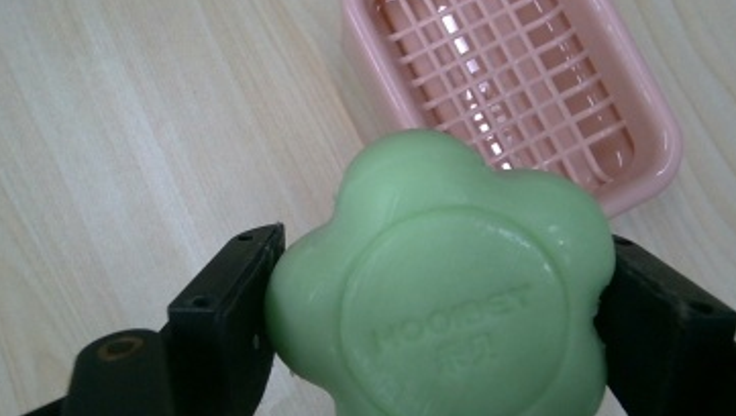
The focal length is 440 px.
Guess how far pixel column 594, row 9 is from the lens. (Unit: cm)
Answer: 15.3 centimetres
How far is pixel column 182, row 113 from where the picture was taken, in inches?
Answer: 7.3 inches
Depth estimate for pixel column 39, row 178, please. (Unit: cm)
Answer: 18.5 centimetres
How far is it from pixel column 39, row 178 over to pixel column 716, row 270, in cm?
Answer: 28.0 centimetres
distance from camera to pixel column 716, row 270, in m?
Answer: 0.175 metres
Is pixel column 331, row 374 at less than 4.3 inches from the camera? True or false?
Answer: true
